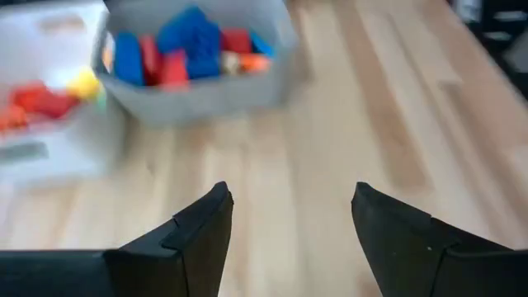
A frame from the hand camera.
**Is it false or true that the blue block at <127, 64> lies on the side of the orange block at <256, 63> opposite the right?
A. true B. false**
A. true

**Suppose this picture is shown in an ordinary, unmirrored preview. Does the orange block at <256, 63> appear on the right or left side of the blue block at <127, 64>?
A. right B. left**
A. right

